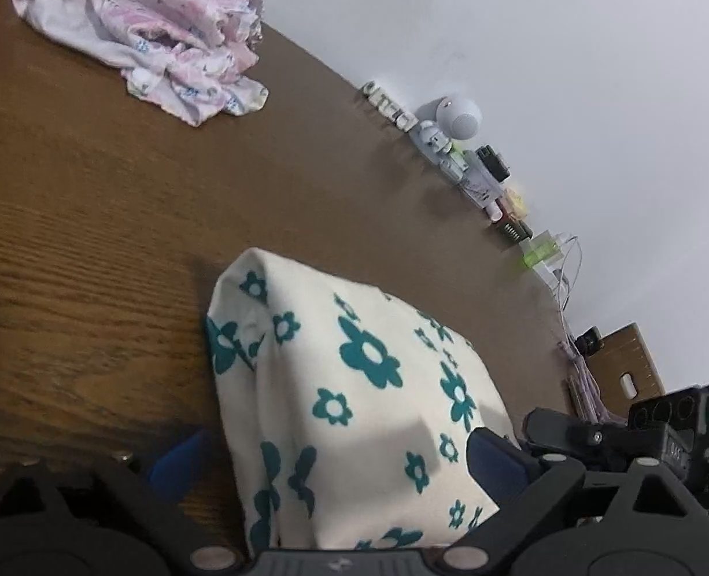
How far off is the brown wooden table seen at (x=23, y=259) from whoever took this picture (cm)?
13.2 centimetres
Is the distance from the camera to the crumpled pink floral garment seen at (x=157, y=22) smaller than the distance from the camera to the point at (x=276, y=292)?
no
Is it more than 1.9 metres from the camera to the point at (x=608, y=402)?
no
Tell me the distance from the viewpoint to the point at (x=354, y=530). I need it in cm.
11.7 centimetres
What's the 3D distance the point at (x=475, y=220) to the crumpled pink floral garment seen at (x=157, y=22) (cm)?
62.2 centimetres
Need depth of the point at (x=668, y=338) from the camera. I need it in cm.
135.9 centimetres
